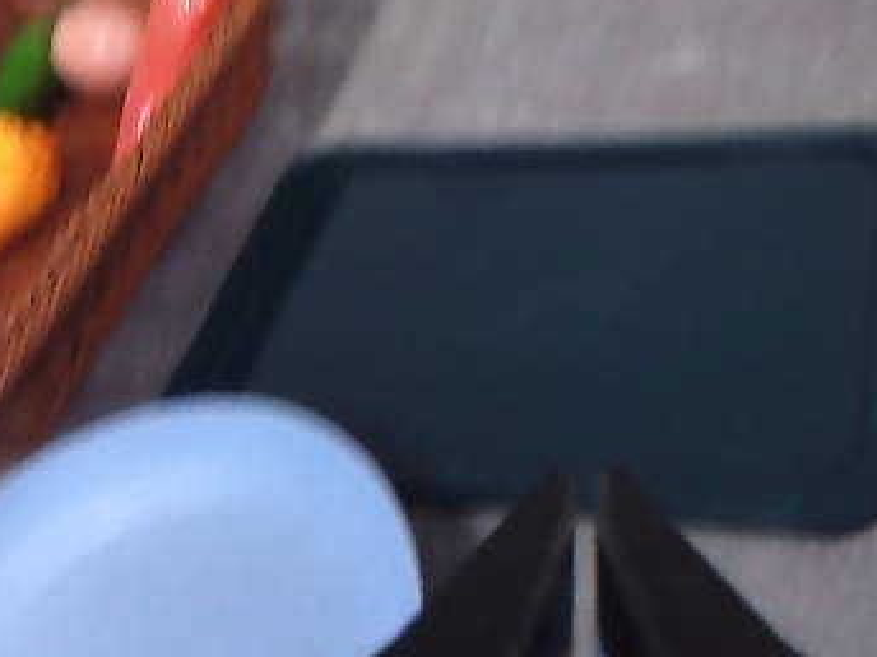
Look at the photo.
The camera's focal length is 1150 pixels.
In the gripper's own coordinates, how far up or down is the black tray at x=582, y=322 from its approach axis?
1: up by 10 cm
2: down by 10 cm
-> 2
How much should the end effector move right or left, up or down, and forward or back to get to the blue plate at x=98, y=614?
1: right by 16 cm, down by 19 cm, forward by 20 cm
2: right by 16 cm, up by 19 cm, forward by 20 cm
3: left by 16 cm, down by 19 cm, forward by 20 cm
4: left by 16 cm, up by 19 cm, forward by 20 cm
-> 3
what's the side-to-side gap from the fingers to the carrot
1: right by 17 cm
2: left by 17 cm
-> 2
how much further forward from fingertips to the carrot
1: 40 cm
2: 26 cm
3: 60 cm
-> 1
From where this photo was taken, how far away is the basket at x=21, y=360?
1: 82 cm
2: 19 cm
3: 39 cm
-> 3
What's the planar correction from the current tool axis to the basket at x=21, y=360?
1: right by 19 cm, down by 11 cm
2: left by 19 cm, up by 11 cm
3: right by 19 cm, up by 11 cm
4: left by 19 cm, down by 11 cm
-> 4
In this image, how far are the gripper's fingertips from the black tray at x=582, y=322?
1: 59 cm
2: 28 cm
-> 2
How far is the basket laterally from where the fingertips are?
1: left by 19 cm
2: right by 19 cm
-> 1
